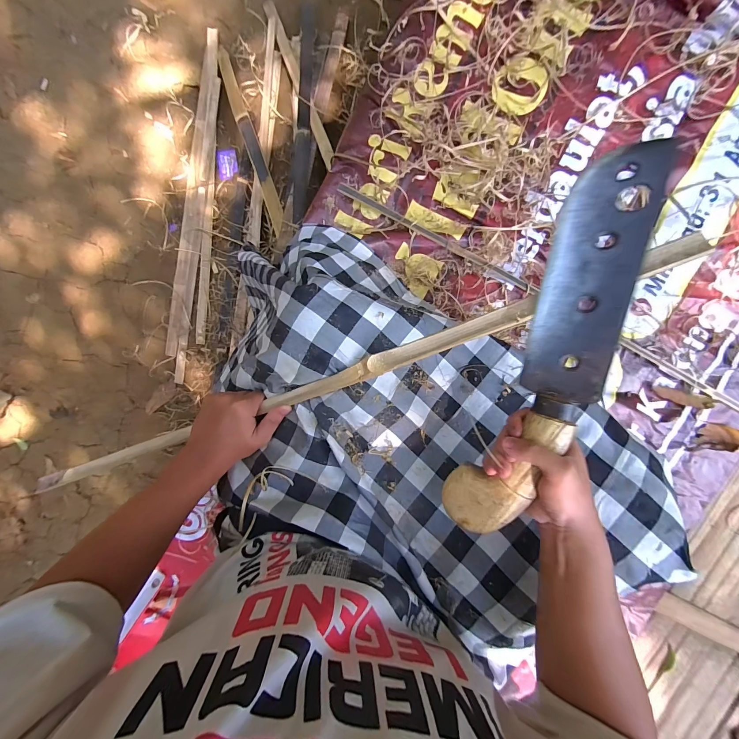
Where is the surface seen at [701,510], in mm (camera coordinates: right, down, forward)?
(575, 244, 548)

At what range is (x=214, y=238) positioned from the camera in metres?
0.96

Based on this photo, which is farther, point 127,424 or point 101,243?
point 127,424

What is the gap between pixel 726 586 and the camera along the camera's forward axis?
570 millimetres

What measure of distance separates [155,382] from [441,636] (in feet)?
3.48

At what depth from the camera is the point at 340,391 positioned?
1.199ft

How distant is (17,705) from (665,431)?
0.80 metres

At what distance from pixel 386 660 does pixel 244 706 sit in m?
0.12

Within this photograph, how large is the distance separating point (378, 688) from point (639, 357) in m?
0.60

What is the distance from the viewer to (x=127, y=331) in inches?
40.95

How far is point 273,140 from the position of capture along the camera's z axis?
0.92 metres

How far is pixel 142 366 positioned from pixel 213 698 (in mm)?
1070

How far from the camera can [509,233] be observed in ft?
1.69

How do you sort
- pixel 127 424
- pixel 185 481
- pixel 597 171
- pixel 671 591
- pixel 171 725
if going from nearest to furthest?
1. pixel 171 725
2. pixel 597 171
3. pixel 185 481
4. pixel 671 591
5. pixel 127 424

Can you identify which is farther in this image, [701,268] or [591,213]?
[701,268]

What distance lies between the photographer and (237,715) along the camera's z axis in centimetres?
17.8

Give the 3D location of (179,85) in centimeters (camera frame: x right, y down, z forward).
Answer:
(-54.6, -81.7, 91.0)

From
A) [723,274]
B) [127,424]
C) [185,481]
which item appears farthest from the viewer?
[127,424]

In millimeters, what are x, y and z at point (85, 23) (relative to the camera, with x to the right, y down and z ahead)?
(-794, -970, 885)

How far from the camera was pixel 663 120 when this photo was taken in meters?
0.49

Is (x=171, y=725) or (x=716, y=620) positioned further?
(x=716, y=620)

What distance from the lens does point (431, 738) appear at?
0.20 metres

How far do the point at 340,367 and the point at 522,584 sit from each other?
32.8 cm
